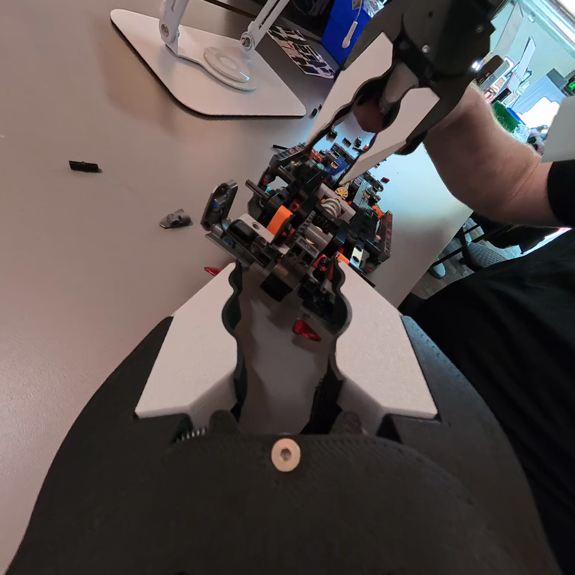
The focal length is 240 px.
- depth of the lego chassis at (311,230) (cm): 15.3
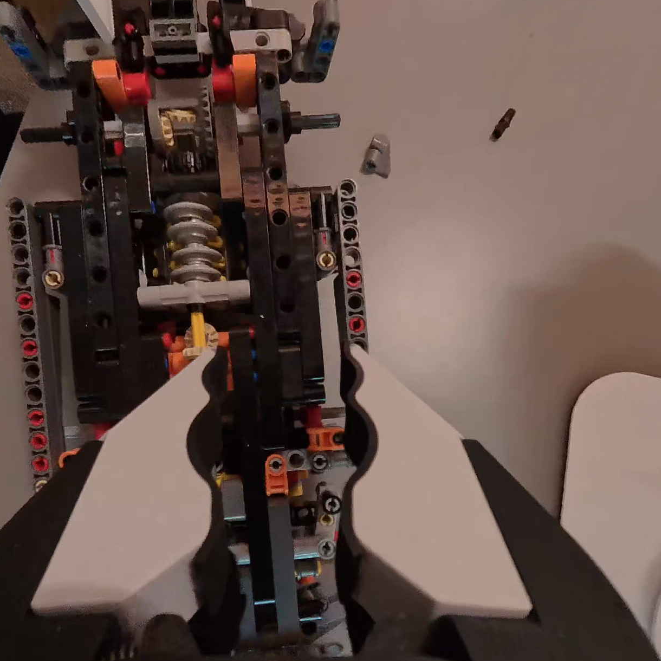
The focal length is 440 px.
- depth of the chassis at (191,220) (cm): 16.1
